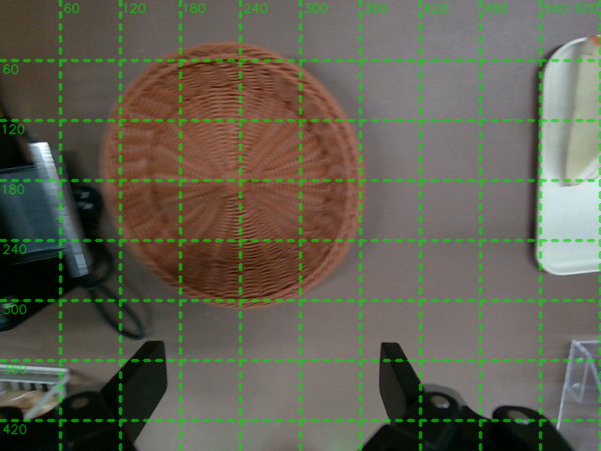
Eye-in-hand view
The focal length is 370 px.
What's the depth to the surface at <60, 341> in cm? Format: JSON {"answer_cm": 55.2}
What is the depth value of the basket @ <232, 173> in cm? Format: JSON {"answer_cm": 43.6}
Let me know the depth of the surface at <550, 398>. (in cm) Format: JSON {"answer_cm": 51.5}
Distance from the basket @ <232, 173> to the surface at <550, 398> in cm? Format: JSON {"answer_cm": 53.8}
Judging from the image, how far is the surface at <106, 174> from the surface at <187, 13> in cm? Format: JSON {"answer_cm": 20.0}
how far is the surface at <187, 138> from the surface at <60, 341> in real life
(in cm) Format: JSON {"answer_cm": 38.3}
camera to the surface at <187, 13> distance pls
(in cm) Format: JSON {"answer_cm": 39.9}
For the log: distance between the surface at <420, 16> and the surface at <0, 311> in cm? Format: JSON {"answer_cm": 54.7}
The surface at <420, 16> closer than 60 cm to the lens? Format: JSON {"answer": true}
